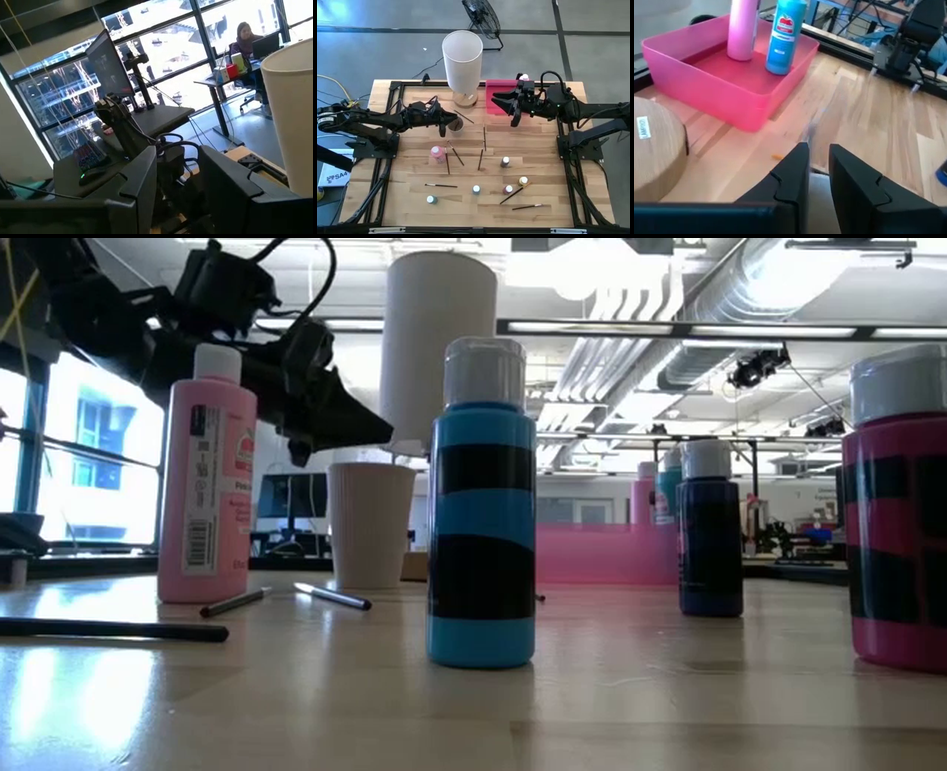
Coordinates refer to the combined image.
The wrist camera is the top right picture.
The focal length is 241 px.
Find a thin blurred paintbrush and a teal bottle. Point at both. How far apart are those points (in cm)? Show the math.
Thin blurred paintbrush: at (811, 132), depth ≈ 35.4 cm
Teal bottle: at (784, 26), depth ≈ 40.8 cm
Difference in the image plane ≈ 18.3 cm
Depth difference = 40.8 - 35.4 = 5.4 cm
Distance = sqrt(difference in the image plane^2 + depth difference^2) = sqrt(18.3^2 + 5.4^2) = 19.1 cm
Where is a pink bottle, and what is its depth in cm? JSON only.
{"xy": [744, 18], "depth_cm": 42.4}
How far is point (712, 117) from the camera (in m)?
0.329
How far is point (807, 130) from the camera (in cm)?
35.9
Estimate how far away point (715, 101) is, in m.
0.309
